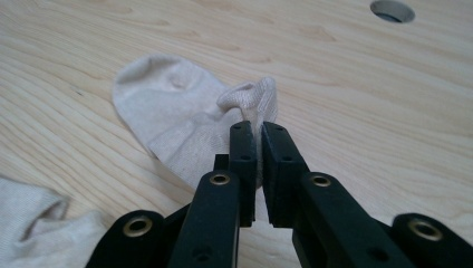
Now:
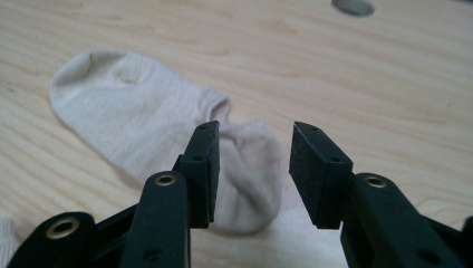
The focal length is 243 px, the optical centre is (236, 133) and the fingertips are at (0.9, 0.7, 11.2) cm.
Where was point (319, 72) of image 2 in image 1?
[359, 81]
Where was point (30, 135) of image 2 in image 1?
[100, 136]
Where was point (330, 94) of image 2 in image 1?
[369, 105]
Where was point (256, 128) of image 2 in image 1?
[298, 136]
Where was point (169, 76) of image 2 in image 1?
[216, 83]
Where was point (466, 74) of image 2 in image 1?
out of view
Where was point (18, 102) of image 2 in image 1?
[87, 104]
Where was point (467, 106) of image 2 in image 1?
out of view
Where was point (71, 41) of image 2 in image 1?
[125, 47]
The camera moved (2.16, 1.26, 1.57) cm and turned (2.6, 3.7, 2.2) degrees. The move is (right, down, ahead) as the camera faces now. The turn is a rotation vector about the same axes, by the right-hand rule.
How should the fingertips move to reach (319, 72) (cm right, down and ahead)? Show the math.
Same point in image 1: (359, 81)
Lens distortion: small
Without the rotation = (359, 81) rotated by (-2.6, -3.7, -2.2) degrees = (337, 90)
Shift in x = 337 - 319 = 18 px
Pixels from centre = 337 - 236 = 101 px
Depth = (focal length * move right - pixels from centre * move ahead) / shift = (243 * 2.16 - 101 * 1.57) / 18 = (524.88 - 158.57) / 18 = 366.31 / 18 = 20.4 cm
Right of the camera = (x - centre x) * depth / focal length = (319 - 236) * 20.4 / 243 = 7.0 cm
Down from the camera = (y - centre y) * depth / focal length = (72 - 133) * 20.4 / 243 = -5.1 cm
Offset = (right, down, depth) - fingertips = (7.0, -5.1, 20.4) - (0.9, 0.7, 11.2) = (6.1, -5.8, 9.2) cm
Would closing now pinch that exact spot? no
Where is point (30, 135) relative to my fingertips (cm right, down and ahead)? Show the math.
Same point in image 1: (100, 136)
Lens distortion: small
Without the rotation = (100, 136) rotated by (-2.6, -3.7, -2.2) degrees = (79, 153)
Shift in x = 79 - 30 = 49 px
Pixels from centre = 79 - 236 = -157 px
Depth = (focal length * move right - pixels from centre * move ahead) / shift = (243 * 2.16 - (-157) * 1.57) / 49 = (524.88 - (-246.49)) / 49 = 771.37 / 49 = 15.7 cm
Right of the camera = (x - centre x) * depth / focal length = (30 - 236) * 15.7 / 243 = -13.3 cm
Down from the camera = (y - centre y) * depth / focal length = (135 - 133) * 15.7 / 243 = 0.1 cm
Offset = (right, down, depth) - fingertips = (-13.3, 0.1, 15.7) - (0.9, 0.7, 11.2) = (-14.2, -0.6, 4.5) cm
Would closing now pinch that exact spot? no
